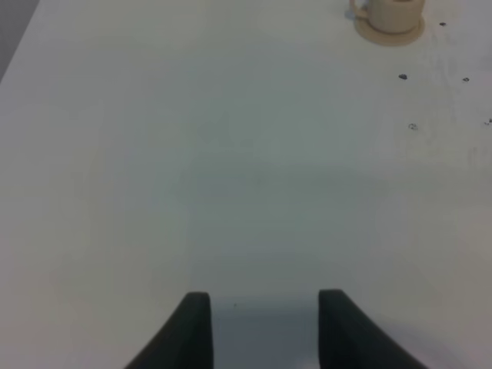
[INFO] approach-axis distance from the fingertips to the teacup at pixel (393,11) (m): 0.40
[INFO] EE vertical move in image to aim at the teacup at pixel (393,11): up
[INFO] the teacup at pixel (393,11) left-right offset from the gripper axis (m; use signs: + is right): +0.14
